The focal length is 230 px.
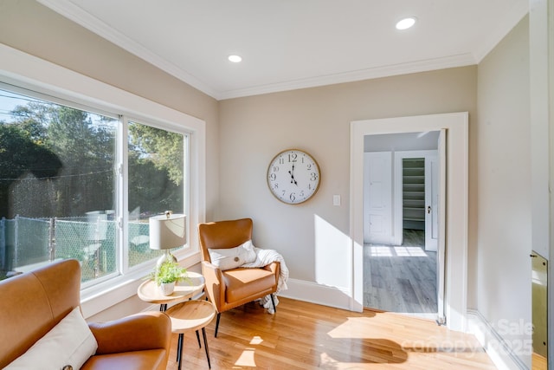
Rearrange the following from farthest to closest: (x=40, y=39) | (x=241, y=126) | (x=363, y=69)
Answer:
(x=241, y=126), (x=363, y=69), (x=40, y=39)

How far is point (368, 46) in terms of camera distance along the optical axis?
203 centimetres

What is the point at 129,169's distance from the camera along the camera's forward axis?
2160 millimetres

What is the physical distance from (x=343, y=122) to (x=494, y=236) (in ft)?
5.63

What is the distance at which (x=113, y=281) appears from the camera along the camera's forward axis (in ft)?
6.48

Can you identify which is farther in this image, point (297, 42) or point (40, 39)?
point (297, 42)

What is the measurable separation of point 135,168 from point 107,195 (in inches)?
13.8

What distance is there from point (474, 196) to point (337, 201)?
1292 millimetres

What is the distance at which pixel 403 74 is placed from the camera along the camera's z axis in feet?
7.89

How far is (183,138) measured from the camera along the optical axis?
2.83m

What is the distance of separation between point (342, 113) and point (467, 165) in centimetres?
132

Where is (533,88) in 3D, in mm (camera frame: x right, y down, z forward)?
(625, -234, 558)

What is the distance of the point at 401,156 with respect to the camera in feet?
17.1

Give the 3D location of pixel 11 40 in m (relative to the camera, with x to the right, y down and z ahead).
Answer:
(-1.53, -0.84, 1.33)

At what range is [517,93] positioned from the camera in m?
1.62

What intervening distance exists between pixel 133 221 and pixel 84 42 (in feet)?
4.88

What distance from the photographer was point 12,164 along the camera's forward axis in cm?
144

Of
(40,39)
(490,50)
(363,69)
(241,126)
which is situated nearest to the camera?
(40,39)

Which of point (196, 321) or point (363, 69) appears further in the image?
point (363, 69)

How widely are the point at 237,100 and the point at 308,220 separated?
6.10ft

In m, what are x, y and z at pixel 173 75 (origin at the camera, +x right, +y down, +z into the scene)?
(-1.11, -1.17, 2.46)

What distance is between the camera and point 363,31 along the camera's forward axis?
6.00ft
